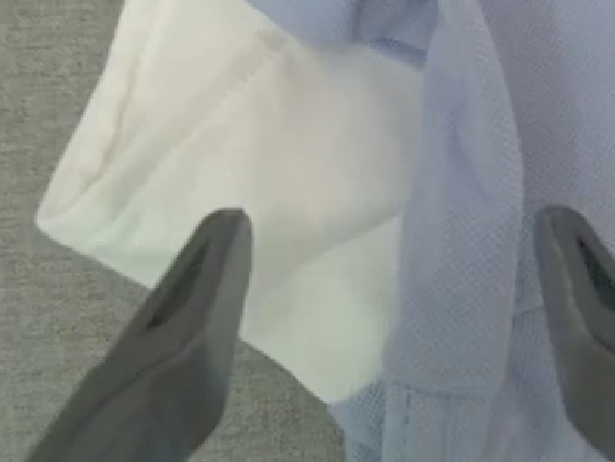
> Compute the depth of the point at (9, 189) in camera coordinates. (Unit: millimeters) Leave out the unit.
161
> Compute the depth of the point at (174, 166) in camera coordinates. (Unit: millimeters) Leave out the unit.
142
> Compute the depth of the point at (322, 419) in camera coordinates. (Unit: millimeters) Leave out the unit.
159
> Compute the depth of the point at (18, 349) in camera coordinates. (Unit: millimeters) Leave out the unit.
161
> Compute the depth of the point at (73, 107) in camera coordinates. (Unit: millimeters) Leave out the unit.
161
